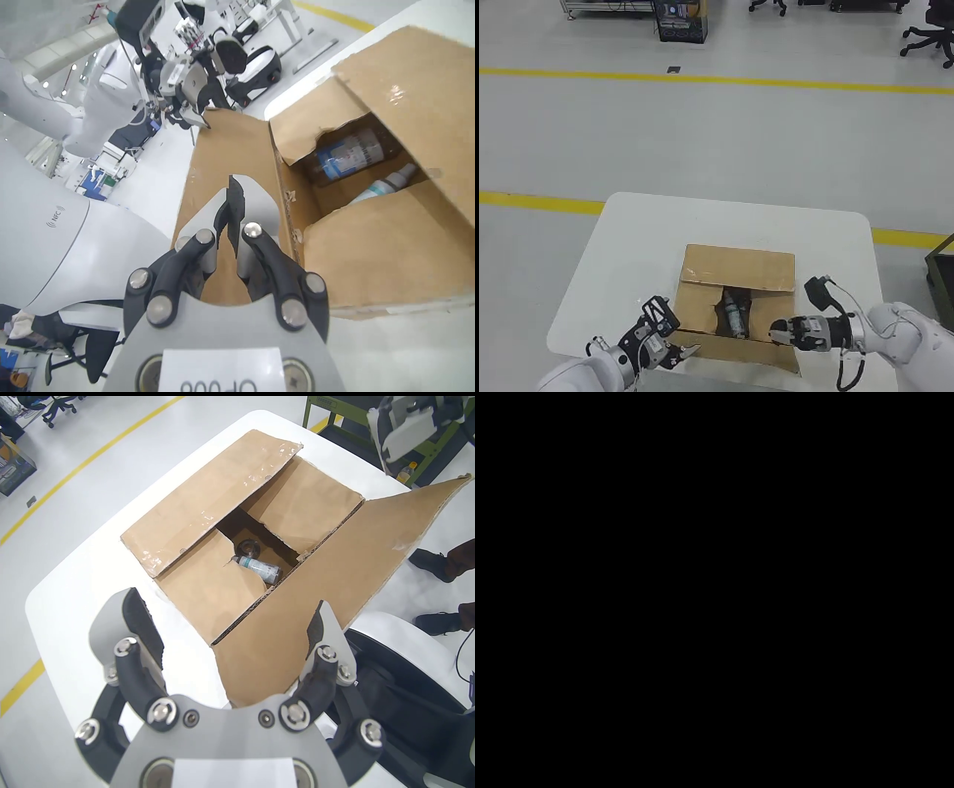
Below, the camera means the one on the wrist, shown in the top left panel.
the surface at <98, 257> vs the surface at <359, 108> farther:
The surface at <98, 257>
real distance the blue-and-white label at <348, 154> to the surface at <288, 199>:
6 in
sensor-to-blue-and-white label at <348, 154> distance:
11 in
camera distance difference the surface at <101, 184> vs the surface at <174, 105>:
144 in
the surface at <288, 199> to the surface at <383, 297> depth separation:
4 in
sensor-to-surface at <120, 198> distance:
145 in
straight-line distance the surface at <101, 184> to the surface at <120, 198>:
28 in
